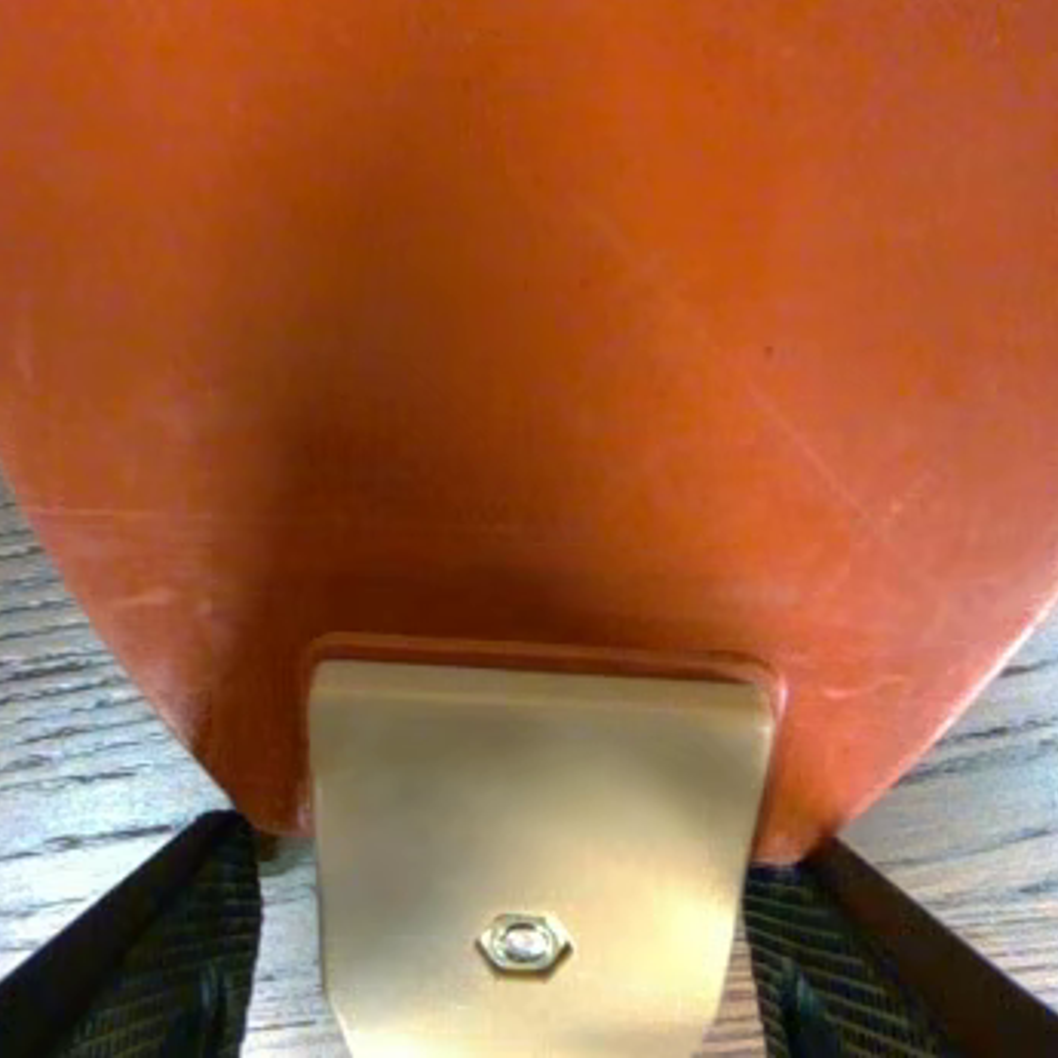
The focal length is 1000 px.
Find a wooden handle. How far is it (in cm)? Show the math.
Pixel: (541, 875)
Endpoints: (314, 846), (752, 846)
Size in pixels = 752 − 314 = 438 px
True size ≈ 3.4 cm
Distance from the camera = focal length × true size / size in pixels = 1000 × 3.4 / 438 = 7.8 cm
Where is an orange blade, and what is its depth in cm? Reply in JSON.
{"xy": [599, 323], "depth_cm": 6.7}
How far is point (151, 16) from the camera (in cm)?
6.1
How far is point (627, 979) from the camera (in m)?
0.08
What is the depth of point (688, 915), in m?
0.08
